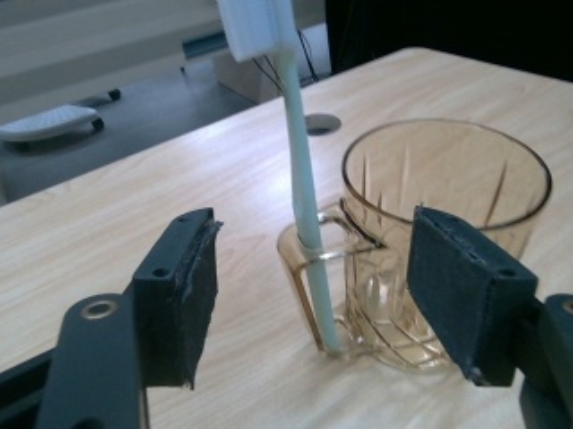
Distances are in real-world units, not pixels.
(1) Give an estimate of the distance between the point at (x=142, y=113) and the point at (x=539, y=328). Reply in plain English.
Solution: Somewhere around 215.5 cm.
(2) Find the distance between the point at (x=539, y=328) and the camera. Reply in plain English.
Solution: It's roughly 6.7 cm from the lens.
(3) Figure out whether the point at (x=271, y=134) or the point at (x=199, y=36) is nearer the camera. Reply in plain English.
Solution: The point at (x=271, y=134), I think.
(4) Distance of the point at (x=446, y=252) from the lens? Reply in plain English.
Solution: Depth: 8.6 cm.
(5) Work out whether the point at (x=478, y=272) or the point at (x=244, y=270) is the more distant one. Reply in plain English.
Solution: It's the point at (x=244, y=270).
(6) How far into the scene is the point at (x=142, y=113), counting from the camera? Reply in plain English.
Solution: The point at (x=142, y=113) sits about 199.4 cm away.
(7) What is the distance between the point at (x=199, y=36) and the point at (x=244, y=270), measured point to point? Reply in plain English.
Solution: Around 143.2 cm.
